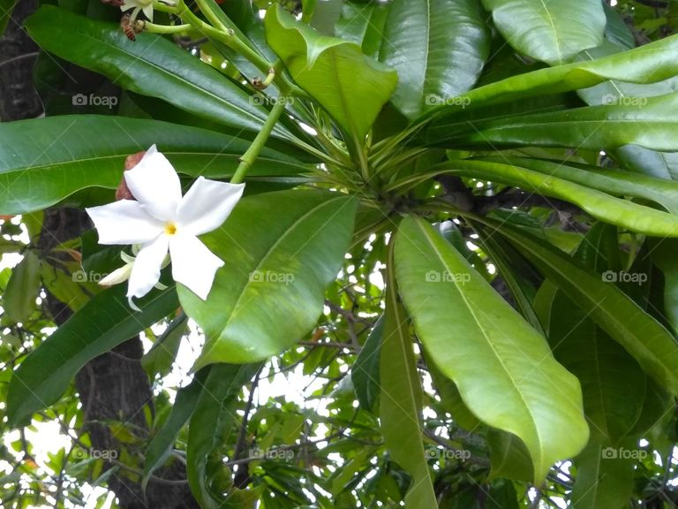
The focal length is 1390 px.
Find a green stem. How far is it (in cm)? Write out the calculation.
Position in the image: (258, 143)
Opposite edges: (233, 184), (282, 100)
Size in pixels = sqrt((282 - 233)**2 + (184 - 100)**2) = 97 px
Actual size ~ 3.8 cm
Depth = focal length * actual size / size in pixels = 1390 * 3.8 / 97 = 54.5 cm
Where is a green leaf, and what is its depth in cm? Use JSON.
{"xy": [76, 162], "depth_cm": 59.6}
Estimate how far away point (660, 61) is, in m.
0.54
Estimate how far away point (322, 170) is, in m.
0.66
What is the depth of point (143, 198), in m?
0.52
